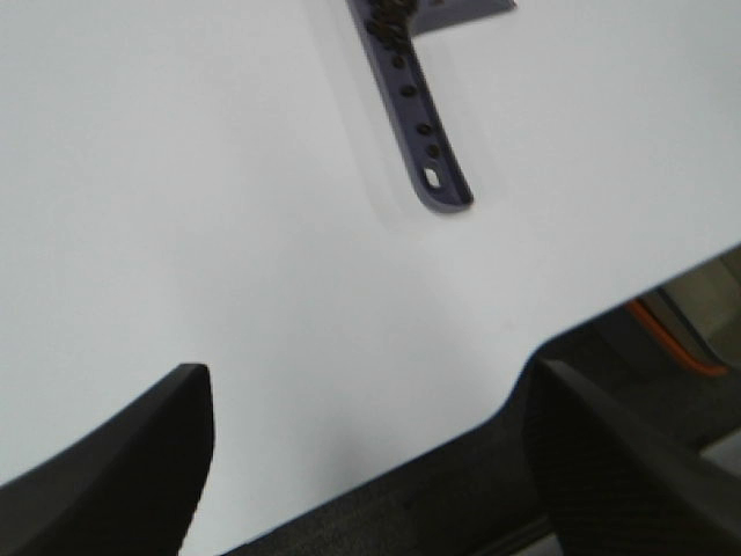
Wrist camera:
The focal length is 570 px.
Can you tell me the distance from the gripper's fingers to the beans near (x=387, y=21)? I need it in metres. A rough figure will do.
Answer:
0.34
